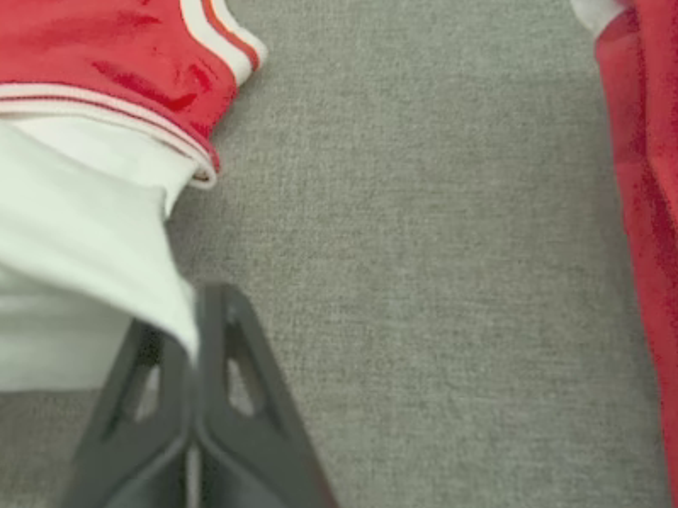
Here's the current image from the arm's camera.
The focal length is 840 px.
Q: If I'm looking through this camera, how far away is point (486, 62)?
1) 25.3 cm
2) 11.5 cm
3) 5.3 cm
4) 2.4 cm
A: 1
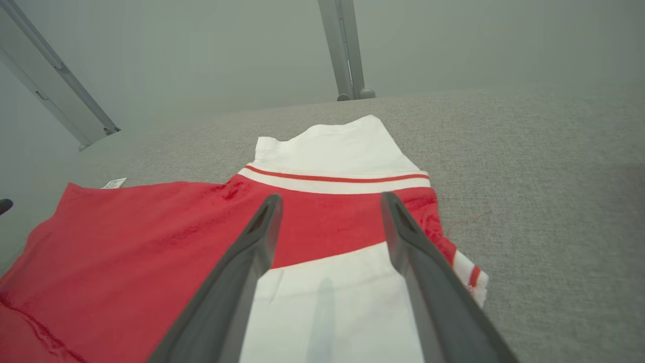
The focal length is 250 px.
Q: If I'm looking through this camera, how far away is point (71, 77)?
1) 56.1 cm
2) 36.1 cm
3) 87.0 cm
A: 3
